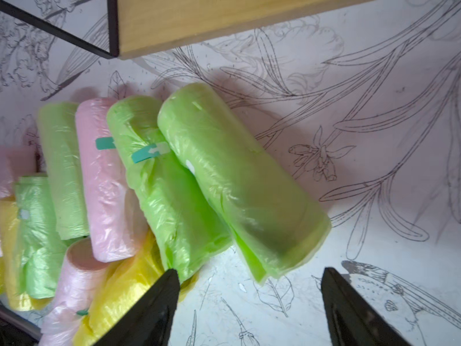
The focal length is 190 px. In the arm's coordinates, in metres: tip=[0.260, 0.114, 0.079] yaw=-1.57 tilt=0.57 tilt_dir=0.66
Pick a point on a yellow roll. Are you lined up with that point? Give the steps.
Yellow roll: pixel (21, 302)
Going straight down, the gripper lands at: (264, 259)
Error right in the picture ≈ -0.313 m
Error up in the picture ≈ -0.109 m
Picture right, in the arm's axes = (cos(yaw), sin(yaw)) = (cos(-1.57), sin(-1.57)) = (0.001, -1.000)
Picture up, in the arm's axes = (-sin(yaw), cos(yaw)) = (1.000, 0.001)
Move = error right * picture right + error up * picture up = -0.313 * (0.001, -1.000) + (-0.109) * (1.000, 0.001) = (-0.109, 0.313) m
Target = tip + move = (0.260, 0.114) + (-0.109, 0.313) = (0.151, 0.427) m
Distance to move = sqrt((-0.109)^2 + 0.313^2) = 0.331 m
Lined up (within 0.02 m)? 0.331 >= 0.02, so no
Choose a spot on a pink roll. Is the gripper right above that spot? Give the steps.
Pink roll: pixel (115, 214)
Going straight down, the gripper lands at: (264, 259)
Error right in the picture ≈ -0.141 m
Error up in the picture ≈ 0.010 m
Picture right, in the arm's axes = (cos(yaw), sin(yaw)) = (cos(-1.57), sin(-1.57)) = (0.001, -1.000)
Picture up, in the arm's axes = (-sin(yaw), cos(yaw)) = (1.000, 0.001)
Move = error right * picture right + error up * picture up = -0.141 * (0.001, -1.000) + 0.010 * (1.000, 0.001) = (0.010, 0.141) m
Target = tip + move = (0.260, 0.114) + (0.010, 0.141) = (0.270, 0.255) m
Distance to move = sqrt(0.010^2 + 0.141^2) = 0.141 m
Lined up (within 0.02 m)? 0.141 >= 0.02, so no
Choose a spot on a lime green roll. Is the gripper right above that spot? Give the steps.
Lime green roll: pixel (55, 117)
Going straight down, the gripper lands at: (264, 259)
Error right in the picture ≈ -0.224 m
Error up in the picture ≈ 0.095 m
Picture right, in the arm's axes = (cos(yaw), sin(yaw)) = (cos(-1.57), sin(-1.57)) = (0.001, -1.000)
Picture up, in the arm's axes = (-sin(yaw), cos(yaw)) = (1.000, 0.001)
Move = error right * picture right + error up * picture up = -0.224 * (0.001, -1.000) + 0.095 * (1.000, 0.001) = (0.095, 0.224) m
Target = tip + move = (0.260, 0.114) + (0.095, 0.224) = (0.355, 0.338) m
Distance to move = sqrt(0.095^2 + 0.224^2) = 0.243 m
Lined up (within 0.02 m)? 0.243 >= 0.02, so no
